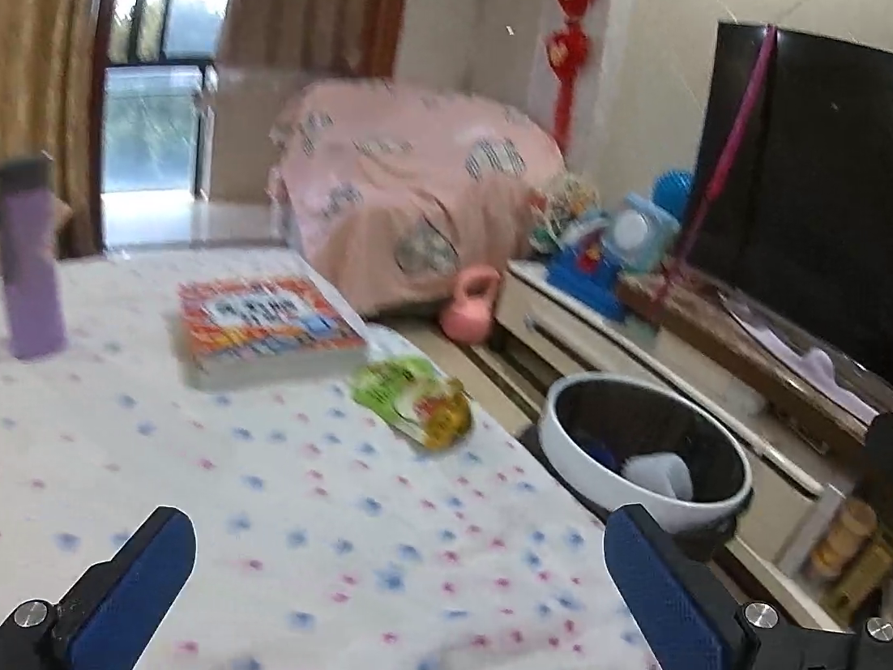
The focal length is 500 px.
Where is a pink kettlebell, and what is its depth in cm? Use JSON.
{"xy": [466, 322], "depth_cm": 164.9}
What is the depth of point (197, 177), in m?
3.320
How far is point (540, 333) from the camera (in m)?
1.427
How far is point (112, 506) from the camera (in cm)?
27.6
